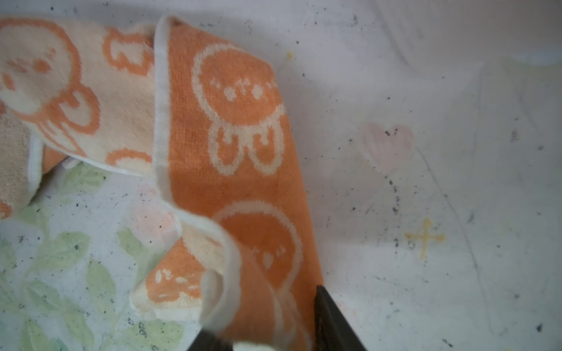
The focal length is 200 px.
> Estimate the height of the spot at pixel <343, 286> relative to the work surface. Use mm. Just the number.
0
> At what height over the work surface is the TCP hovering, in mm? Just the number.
53
